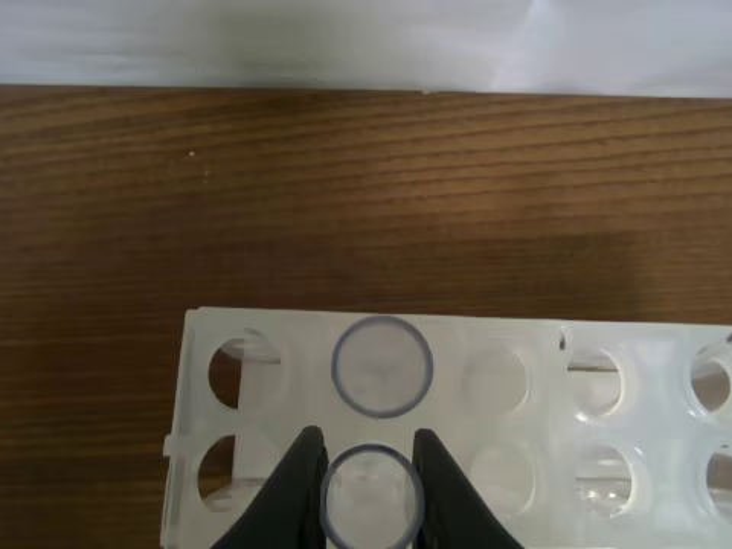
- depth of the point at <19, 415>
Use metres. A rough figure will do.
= 0.19
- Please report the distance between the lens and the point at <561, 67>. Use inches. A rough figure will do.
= 9
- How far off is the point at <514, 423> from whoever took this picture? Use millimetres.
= 125
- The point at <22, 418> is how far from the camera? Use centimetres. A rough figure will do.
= 19
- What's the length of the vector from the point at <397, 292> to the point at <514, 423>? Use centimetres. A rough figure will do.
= 10
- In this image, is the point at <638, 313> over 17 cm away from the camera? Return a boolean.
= true
